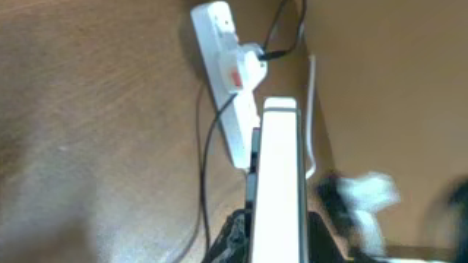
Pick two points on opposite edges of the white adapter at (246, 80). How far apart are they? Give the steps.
Real size ≈ 6.4 cm
Edge pixels: (212, 89), (265, 75)
Apparent size = √((265 − 212)² + (89 − 75)²) = 55 px
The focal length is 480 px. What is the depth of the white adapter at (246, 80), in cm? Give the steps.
Distance = focal length × real size ÷ apparent size = 480 × 6.4 ÷ 55 = 55.9 cm
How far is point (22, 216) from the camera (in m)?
0.309
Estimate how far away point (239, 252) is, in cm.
7.5
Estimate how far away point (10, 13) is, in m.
0.325
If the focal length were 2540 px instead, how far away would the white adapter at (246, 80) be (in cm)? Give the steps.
Distance = focal length × real size ÷ apparent size = 2540 × 6.4 ÷ 55 = 295.6 cm
